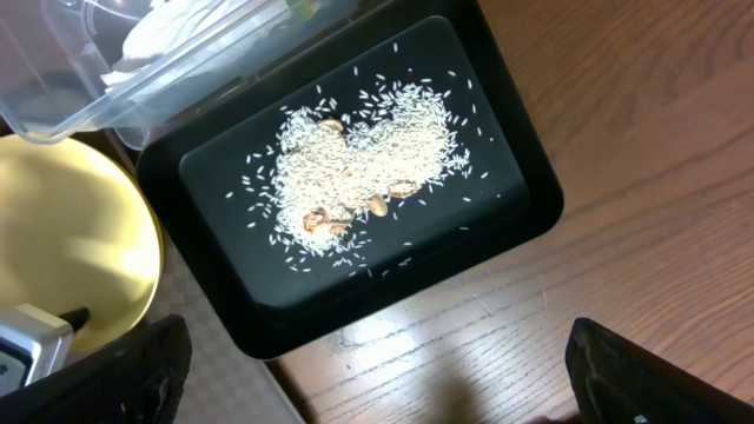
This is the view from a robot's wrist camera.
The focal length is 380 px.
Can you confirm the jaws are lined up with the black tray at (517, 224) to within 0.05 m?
No.
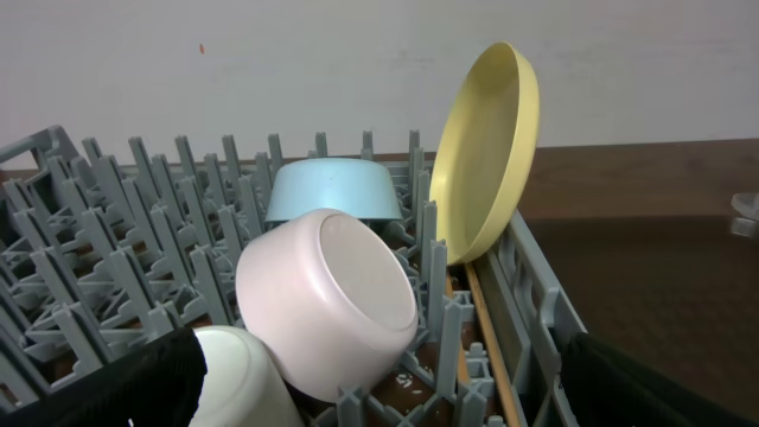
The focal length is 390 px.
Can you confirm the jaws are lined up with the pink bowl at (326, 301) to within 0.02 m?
No.
